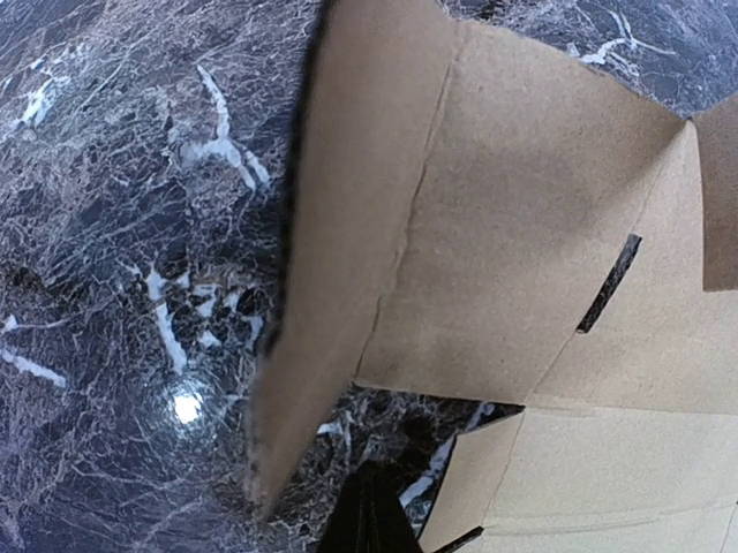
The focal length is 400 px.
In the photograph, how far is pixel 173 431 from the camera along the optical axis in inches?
4.83

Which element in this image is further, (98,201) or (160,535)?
(98,201)

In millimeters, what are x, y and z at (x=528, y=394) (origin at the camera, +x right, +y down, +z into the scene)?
(63, 43, 133)

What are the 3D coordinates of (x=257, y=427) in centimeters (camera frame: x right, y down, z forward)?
(-3.4, 5.1, 12.5)

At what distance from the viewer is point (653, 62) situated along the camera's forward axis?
0.547ft

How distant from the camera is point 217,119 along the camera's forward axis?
14.4 cm

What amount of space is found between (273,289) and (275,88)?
8.3cm

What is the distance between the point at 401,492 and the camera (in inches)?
4.84

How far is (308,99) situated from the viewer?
0.147 meters

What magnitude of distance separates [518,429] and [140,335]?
0.467ft

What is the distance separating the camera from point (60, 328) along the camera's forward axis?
0.414ft

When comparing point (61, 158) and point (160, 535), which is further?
point (61, 158)

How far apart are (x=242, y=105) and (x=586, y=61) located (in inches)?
6.75

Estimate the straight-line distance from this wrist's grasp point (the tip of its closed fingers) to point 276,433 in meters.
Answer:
0.045

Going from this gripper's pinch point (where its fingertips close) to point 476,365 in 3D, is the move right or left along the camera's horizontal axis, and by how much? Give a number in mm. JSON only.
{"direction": "right", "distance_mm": 39}

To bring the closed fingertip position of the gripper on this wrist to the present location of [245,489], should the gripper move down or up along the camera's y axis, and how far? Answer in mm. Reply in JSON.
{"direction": "down", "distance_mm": 19}

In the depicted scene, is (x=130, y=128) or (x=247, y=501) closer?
(x=247, y=501)

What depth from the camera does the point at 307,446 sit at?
125 mm

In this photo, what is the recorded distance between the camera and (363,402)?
0.420 feet

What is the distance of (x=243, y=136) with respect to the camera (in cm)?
14.3

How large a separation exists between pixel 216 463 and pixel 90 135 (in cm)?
14.8

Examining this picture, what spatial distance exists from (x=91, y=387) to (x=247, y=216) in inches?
3.55

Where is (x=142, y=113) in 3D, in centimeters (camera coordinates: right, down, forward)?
(-9.4, -7.1, 14.3)

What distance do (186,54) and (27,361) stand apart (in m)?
0.152

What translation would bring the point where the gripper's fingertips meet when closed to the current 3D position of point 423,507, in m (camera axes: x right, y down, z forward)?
(0.020, 0.027, 0.030)
